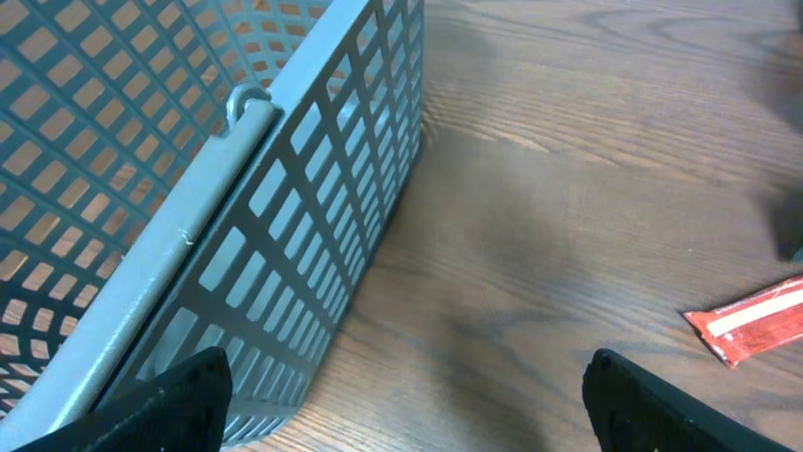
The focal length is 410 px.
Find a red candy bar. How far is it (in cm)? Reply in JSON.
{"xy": [757, 324], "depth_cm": 34.3}
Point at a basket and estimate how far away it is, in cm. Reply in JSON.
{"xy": [241, 214], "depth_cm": 14.1}
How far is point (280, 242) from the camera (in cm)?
19.9
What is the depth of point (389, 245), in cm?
42.1
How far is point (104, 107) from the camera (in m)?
0.345
